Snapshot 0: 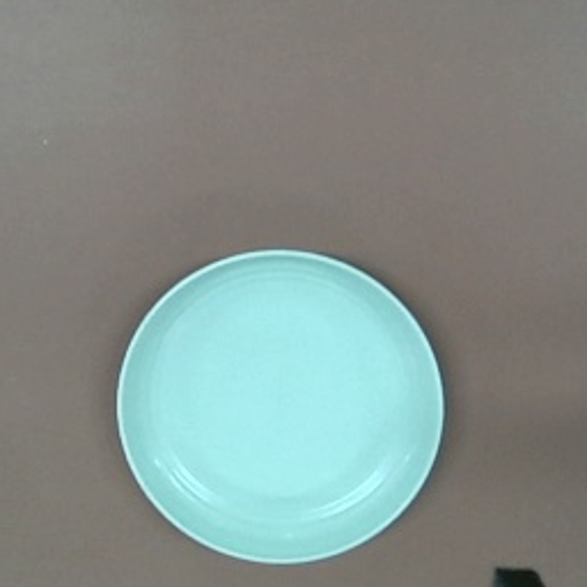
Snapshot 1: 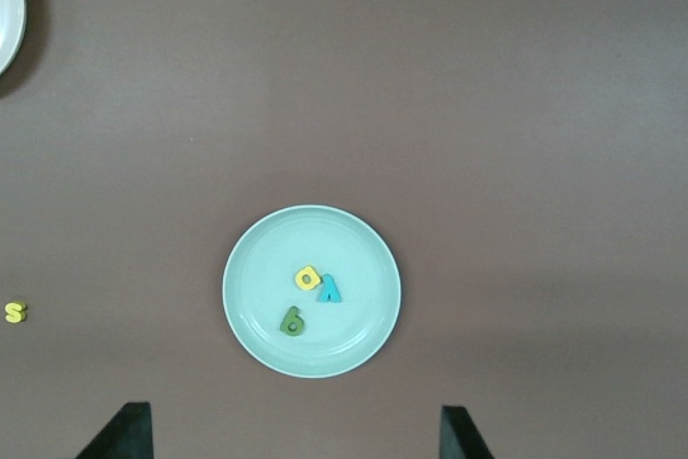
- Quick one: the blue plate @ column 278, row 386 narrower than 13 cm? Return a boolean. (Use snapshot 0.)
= False
